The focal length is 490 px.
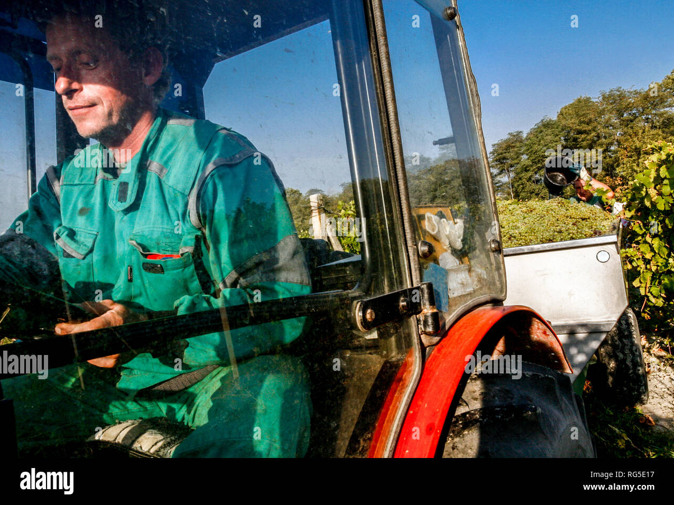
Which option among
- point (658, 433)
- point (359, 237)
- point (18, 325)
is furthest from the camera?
point (658, 433)

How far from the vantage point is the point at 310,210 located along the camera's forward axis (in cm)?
122

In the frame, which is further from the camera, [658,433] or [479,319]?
[658,433]

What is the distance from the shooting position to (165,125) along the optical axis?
1154 millimetres

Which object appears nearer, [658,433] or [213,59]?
[213,59]

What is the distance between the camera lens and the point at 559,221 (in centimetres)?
640

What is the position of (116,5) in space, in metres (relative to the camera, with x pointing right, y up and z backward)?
(-0.47, 0.53, -1.04)

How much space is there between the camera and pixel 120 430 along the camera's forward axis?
104 centimetres

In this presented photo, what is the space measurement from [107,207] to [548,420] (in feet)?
4.64

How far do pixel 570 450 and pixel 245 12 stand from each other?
5.42 feet

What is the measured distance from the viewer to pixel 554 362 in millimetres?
1907

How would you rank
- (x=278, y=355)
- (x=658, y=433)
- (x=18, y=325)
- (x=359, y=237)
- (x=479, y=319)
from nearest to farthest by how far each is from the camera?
(x=18, y=325) < (x=278, y=355) < (x=359, y=237) < (x=479, y=319) < (x=658, y=433)

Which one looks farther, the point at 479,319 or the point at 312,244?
the point at 479,319

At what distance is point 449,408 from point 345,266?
472 mm

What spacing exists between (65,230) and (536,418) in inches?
55.3

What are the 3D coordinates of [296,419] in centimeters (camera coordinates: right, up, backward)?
(-9, -38, -112)

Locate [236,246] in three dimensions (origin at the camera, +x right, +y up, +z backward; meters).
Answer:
(-0.23, 0.01, -1.13)

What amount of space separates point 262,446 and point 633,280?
557 cm

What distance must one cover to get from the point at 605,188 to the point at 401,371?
4.84 meters

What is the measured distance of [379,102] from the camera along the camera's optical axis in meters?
1.45

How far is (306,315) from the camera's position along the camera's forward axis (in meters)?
1.16

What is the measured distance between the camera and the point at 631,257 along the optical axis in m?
5.21
